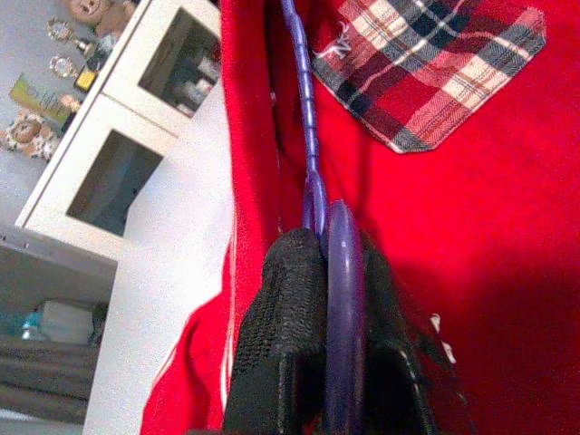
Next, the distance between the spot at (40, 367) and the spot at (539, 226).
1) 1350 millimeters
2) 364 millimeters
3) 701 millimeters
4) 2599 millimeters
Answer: 1
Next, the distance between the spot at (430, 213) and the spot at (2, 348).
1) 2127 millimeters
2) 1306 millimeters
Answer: 2
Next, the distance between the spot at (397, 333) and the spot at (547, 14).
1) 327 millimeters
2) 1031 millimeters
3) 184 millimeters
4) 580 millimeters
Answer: 3
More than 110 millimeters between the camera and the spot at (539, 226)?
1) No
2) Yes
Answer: 2
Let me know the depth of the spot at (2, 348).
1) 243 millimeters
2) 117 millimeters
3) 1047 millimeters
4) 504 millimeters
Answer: 3
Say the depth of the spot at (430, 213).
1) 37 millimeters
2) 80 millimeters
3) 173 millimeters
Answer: 3
